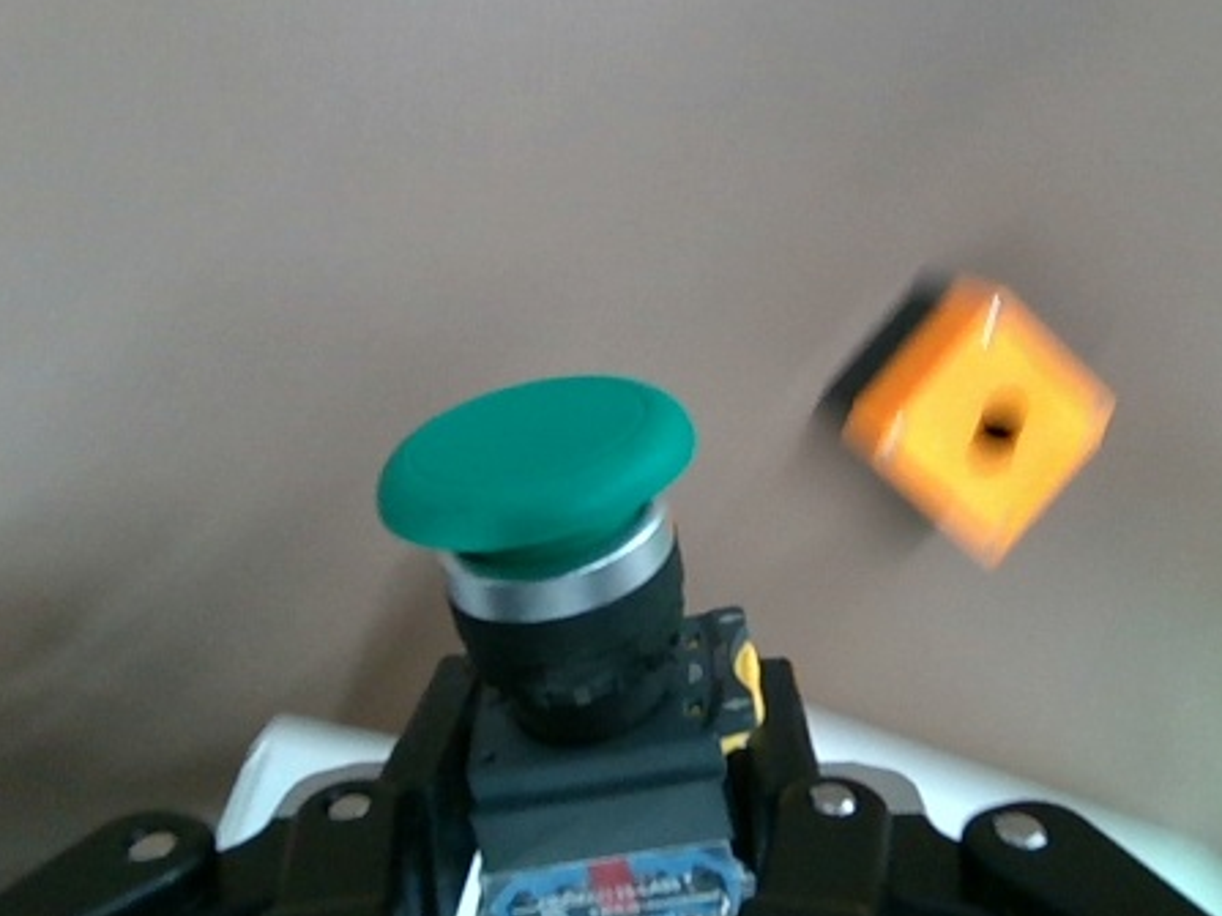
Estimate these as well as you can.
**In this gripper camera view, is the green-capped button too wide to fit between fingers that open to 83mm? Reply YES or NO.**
NO

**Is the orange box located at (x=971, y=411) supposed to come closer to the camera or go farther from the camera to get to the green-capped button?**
Closer

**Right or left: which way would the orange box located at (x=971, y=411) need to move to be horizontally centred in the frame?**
Left

